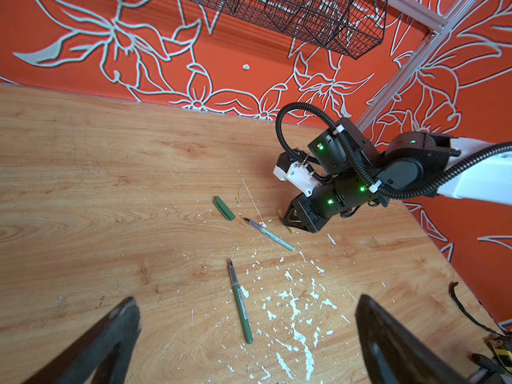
[request] Are my finger tips less than 0.2 m off from the dark green pen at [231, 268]?
(A) No (B) Yes
[reply] (A)
